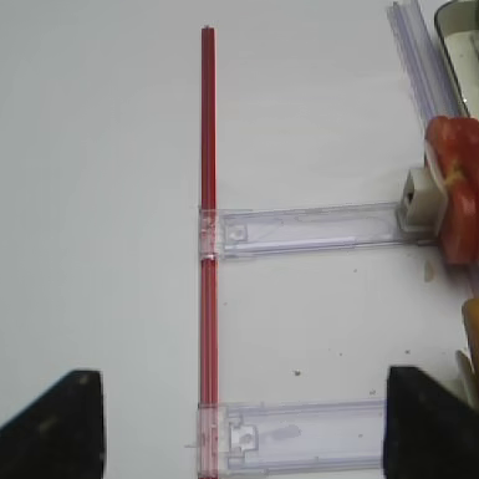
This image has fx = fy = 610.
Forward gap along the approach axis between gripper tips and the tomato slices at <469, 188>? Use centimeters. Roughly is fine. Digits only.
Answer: 23
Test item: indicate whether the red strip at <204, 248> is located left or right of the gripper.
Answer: left
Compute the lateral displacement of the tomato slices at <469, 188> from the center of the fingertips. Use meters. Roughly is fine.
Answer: 0.13 to the right
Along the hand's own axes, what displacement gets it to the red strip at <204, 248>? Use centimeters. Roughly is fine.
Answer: 2 to the left; 6 down; 28 forward
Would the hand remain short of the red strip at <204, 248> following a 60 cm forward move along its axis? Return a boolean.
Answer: False
